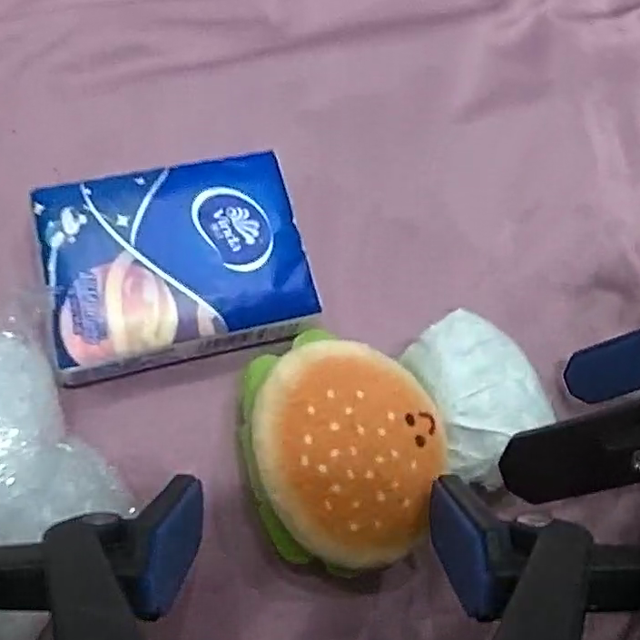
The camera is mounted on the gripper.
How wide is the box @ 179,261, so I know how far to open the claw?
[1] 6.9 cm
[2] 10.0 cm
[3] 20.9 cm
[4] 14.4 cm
[1] 6.9 cm
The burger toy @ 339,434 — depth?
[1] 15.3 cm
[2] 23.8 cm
[1] 15.3 cm
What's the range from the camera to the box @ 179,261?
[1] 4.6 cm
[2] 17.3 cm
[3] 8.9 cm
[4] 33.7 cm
[2] 17.3 cm
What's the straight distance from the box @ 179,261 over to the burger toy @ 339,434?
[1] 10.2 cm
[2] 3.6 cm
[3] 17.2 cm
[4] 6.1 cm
[4] 6.1 cm
